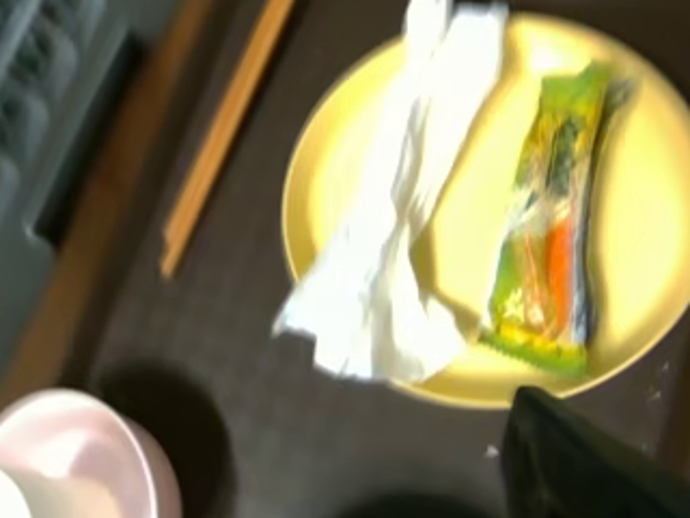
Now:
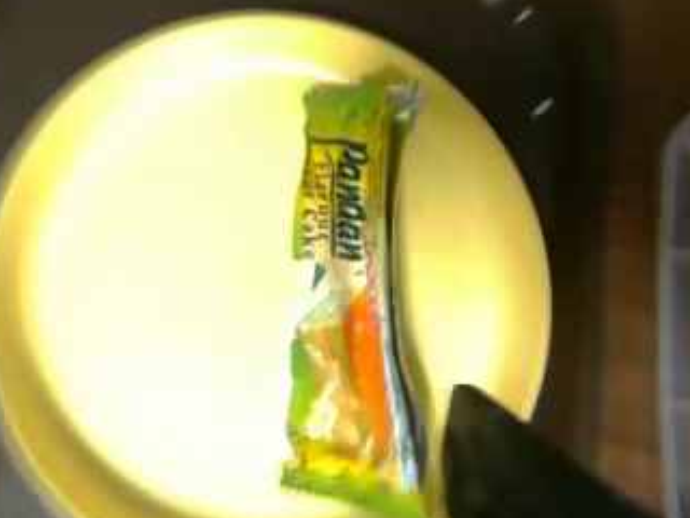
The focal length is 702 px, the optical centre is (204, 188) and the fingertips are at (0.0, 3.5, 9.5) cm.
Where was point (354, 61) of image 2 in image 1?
[587, 56]
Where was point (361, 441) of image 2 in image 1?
[546, 322]
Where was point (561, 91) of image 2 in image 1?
out of view
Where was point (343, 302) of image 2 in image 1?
[548, 222]
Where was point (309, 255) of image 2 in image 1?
[527, 185]
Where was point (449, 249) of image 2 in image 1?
[639, 197]
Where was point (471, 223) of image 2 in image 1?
[660, 179]
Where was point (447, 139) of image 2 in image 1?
[651, 117]
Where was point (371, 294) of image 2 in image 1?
[571, 218]
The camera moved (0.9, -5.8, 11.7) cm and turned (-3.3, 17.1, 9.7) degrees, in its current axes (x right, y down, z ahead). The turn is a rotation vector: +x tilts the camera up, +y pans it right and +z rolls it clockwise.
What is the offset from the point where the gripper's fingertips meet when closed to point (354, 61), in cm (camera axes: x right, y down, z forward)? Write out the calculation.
In image 1: (587, 56)
Lens distortion: small
With the camera's turn undone = (587, 56) rotated by (3.3, -17.1, -9.7) degrees = (324, -12)
Disparity in y = -12 − 61 = -73 px
Pixels from centre = -12 − 188 = -200 px
Depth = (focal length × move down − pixels from centre × move ahead) ÷ disparity = (702 × (-5.8) − (-200) × 11.7) ÷ (-73) = (-4071.6 − (-2340)) ÷ (-73) = -1731.6 ÷ (-73) = 23.7 cm
Right of the camera = (x − centre x) × depth ÷ focal length = (354 − 204) × 23.7 ÷ 702 = 5.1 cm
Down from the camera = (y − centre y) × depth ÷ focal length = (61 − 188) × 23.7 ÷ 702 = -4.3 cm
Offset = (right, down, depth) − fingertips = (5.1, -4.3, 23.7) − (0.0, 3.5, 9.5) = (5.1, -7.8, 14.2) cm
Between the fingers? no
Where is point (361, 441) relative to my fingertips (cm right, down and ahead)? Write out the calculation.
In image 1: (546, 322)
Lens distortion: small
With the camera's turn undone = (546, 322) rotated by (3.3, -17.1, -9.7) degrees = (325, 233)
Disparity in y = 233 − 441 = -208 px
Pixels from centre = 233 − 188 = 45 px
Depth = (focal length × move down − pixels from centre × move ahead) ÷ disparity = (702 × (-5.8) − 45 × 11.7) ÷ (-208) = (-4071.6 − 526.5) ÷ (-208) = -4598.1 ÷ (-208) = 22.1 cm
Right of the camera = (x − centre x) × depth ÷ focal length = (361 − 204) × 22.1 ÷ 702 = 4.9 cm
Down from the camera = (y − centre y) × depth ÷ focal length = (441 − 188) × 22.1 ÷ 702 = 8.0 cm
Offset = (right, down, depth) − fingertips = (4.9, 8.0, 22.1) − (0.0, 3.5, 9.5) = (4.9, 4.5, 12.6) cm
Between the fingers? no
